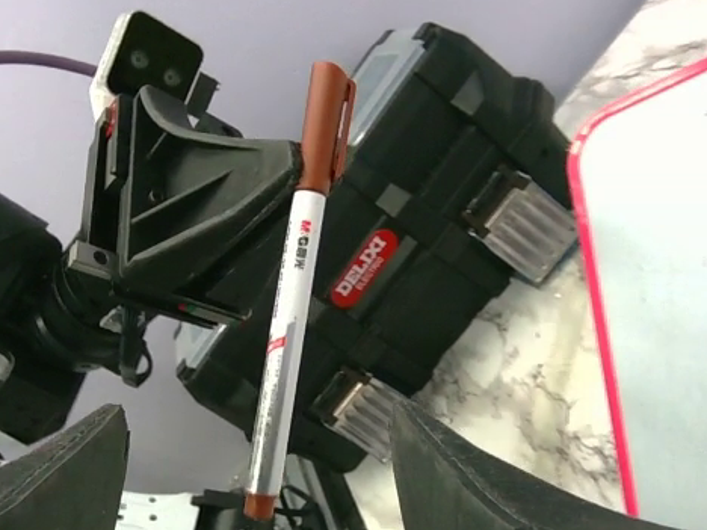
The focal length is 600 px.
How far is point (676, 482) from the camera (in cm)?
26.7
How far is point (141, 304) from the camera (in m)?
0.238
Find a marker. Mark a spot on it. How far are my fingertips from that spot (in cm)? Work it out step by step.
Where the fingertips would meet: pixel (257, 415), depth ≈ 14.9 cm
Marker: pixel (330, 106), depth ≈ 18.1 cm
Forward = object depth − fingertip depth = 18.1 − 14.9 = 3.2 cm
Right of the fingertips ≈ 2.1 cm
Down from the fingertips ≈ -9.0 cm
Distance = √(forward² + right² + down²) = √(3.2² + 2.1² + (-9.0)²) = 9.8 cm
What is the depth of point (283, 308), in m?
0.181
